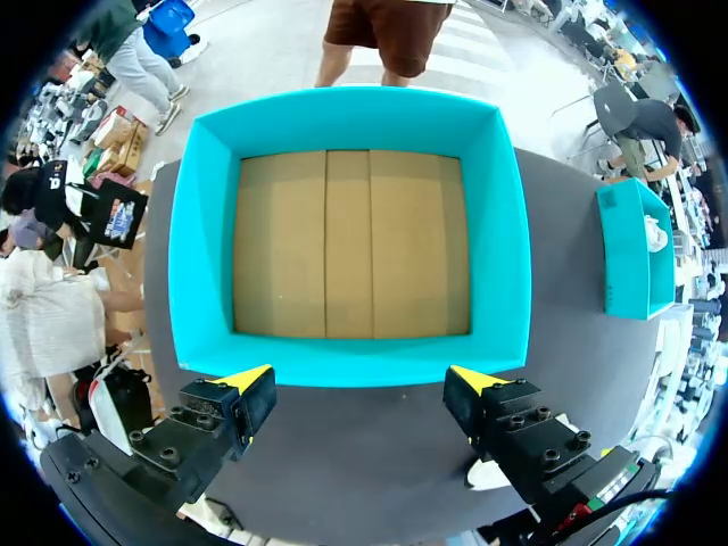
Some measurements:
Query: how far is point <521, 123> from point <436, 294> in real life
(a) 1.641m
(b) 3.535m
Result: (a)
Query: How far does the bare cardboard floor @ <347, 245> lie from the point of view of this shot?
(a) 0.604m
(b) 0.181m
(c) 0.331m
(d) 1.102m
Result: (c)
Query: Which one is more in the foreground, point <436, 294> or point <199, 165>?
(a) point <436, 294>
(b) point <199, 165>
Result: (b)
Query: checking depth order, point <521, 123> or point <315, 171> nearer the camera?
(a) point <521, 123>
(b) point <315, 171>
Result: (b)
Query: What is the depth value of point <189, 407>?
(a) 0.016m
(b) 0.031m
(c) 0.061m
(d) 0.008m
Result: (c)
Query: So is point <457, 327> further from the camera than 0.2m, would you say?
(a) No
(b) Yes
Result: (b)
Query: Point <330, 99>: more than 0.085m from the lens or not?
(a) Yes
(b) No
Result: (a)
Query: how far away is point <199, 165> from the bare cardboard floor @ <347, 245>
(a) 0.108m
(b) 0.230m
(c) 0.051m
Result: (b)
